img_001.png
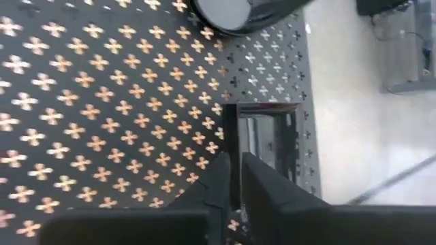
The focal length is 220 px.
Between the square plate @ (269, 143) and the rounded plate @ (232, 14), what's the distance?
Approximately 9.2 centimeters.
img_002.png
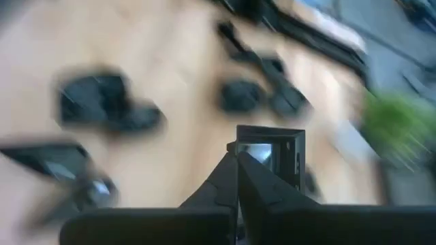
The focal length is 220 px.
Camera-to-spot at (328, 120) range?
The camera is 48.4 centimeters from the spot at (328, 120).
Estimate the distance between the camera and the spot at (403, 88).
Approximately 243.2 centimeters.
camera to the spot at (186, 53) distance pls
Depth: 41.5 centimeters.
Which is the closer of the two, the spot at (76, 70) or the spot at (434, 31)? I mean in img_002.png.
The closer one is the spot at (76, 70).
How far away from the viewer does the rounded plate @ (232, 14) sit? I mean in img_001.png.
It's roughly 14.1 centimeters from the lens.
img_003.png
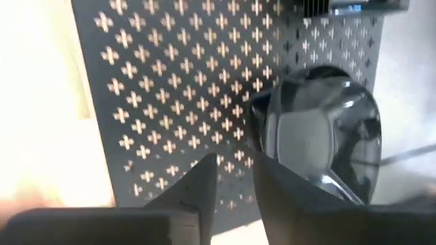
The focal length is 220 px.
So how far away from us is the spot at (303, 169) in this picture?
Its depth is about 14.0 centimeters.
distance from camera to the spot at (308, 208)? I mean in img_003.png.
About 5.8 centimeters.
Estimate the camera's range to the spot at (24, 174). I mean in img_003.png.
I'd say 23.0 centimeters.
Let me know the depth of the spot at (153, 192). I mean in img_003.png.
Looks like 14.1 centimeters.
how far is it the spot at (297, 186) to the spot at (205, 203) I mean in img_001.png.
3.1 centimeters or so.
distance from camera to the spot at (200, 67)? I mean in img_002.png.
Roughly 41.4 centimeters.
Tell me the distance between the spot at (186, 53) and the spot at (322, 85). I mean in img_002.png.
The distance is about 32.9 centimeters.
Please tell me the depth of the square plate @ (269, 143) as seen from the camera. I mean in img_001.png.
That's 16.1 centimeters.
